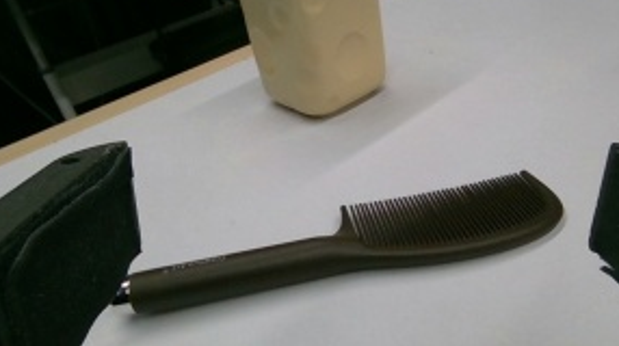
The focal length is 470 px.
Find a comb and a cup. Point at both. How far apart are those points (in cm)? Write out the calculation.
Comb: at (349, 238), depth ~ 22.4 cm
Cup: at (312, 24), depth ~ 30.9 cm
Gap across the image ~ 12.8 cm
Depth gap = 30.9 - 22.4 = 8.5 cm
Straight-line distance = sqrt(gap across the image**2 + depth gap**2) = sqrt(12.8**2 + 8.5**2) = 15.4 cm
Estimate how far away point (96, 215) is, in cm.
7.9
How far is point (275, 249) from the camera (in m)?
0.22
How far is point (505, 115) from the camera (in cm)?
31.4
